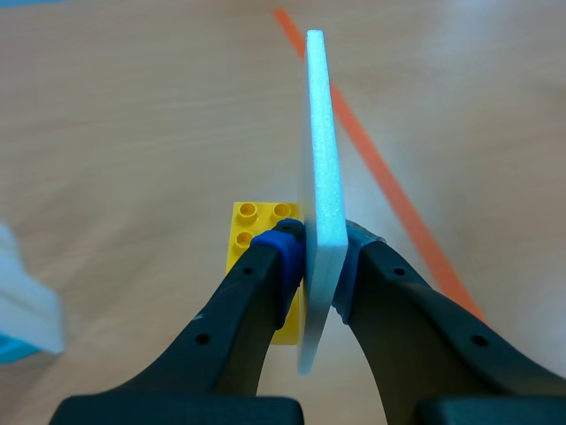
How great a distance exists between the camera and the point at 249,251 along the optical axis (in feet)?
0.331

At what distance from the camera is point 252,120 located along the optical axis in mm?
365

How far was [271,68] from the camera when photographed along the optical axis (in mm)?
412

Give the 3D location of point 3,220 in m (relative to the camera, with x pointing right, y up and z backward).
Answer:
(-0.240, -0.001, -0.292)

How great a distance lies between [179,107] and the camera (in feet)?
1.216

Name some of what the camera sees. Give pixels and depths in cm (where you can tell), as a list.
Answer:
- white card (320,142): 9.1 cm
- yellow brick (257,226)

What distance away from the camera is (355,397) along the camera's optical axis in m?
0.232

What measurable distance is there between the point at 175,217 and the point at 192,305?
0.081m

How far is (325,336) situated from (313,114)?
0.636ft

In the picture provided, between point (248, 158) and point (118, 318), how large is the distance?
178mm

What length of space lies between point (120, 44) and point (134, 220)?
0.262 metres

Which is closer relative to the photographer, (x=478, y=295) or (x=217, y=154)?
(x=478, y=295)

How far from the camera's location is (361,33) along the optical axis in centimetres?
46.1

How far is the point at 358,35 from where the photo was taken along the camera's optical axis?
458mm

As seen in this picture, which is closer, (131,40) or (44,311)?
(44,311)

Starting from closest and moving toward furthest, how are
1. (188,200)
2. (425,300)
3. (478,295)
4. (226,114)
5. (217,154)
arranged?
1. (425,300)
2. (478,295)
3. (188,200)
4. (217,154)
5. (226,114)

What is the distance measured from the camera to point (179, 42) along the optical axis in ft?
1.419

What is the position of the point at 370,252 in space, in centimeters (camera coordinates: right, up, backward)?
(2.4, -0.9, -9.8)
